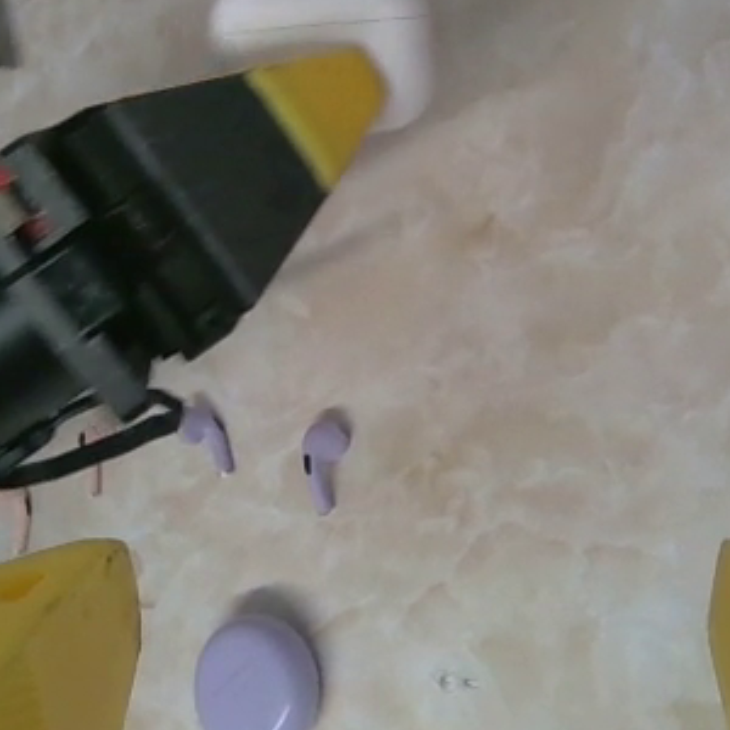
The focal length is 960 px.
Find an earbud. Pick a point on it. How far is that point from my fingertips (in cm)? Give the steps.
Where the fingertips would meet: pixel (425, 586), depth ≈ 9.3 cm
Earbud: pixel (324, 446), depth ≈ 35.3 cm
Ahead = object depth - fingertip depth = 35.3 - 9.3 = 26.0 cm
Right of the fingertips ≈ -3.5 cm
Down from the fingertips ≈ 4.6 cm
Total distance = sqrt(ahead^2 + right^2 + down^2) = sqrt(26.0^2 + (-3.5)^2 + 4.6^2) = 26.6 cm
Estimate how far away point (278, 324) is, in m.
0.385
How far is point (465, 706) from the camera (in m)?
0.313
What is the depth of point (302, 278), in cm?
38.4
